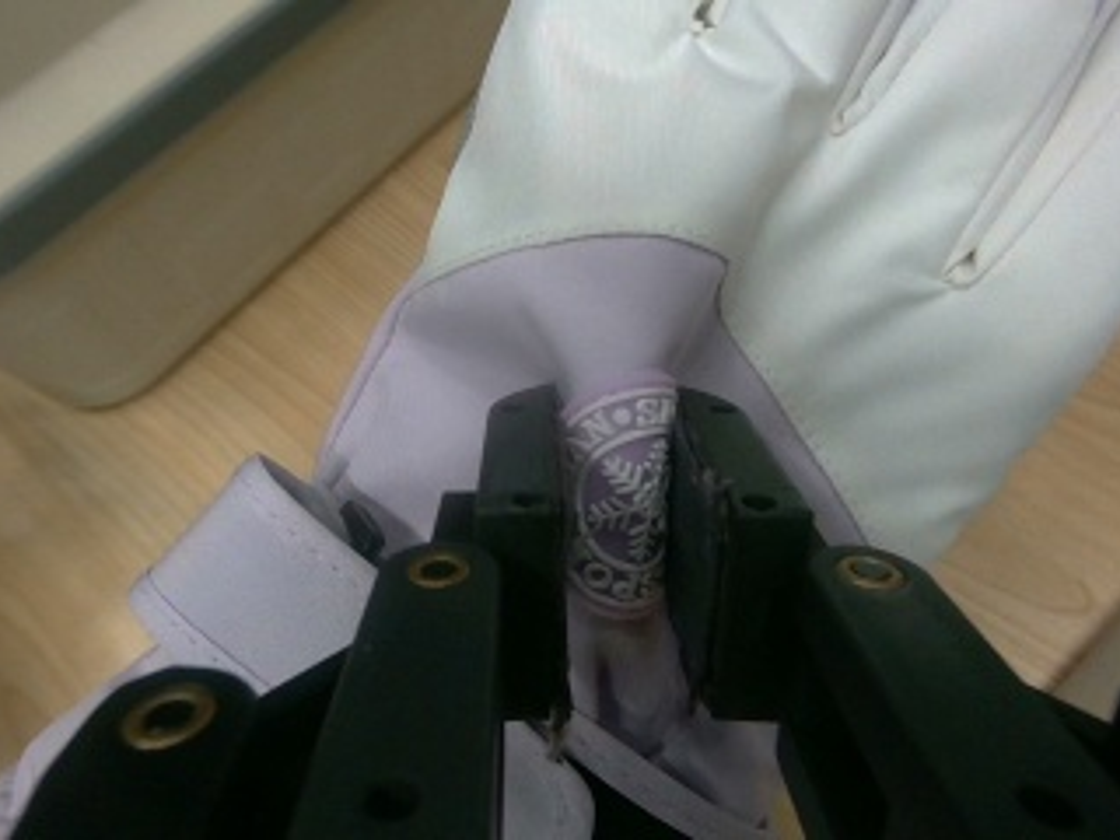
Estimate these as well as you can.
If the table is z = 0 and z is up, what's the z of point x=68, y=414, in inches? 0.0 inches
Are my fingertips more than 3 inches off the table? yes
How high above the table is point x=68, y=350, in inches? 1.4 inches
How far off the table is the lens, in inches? 8.5 inches
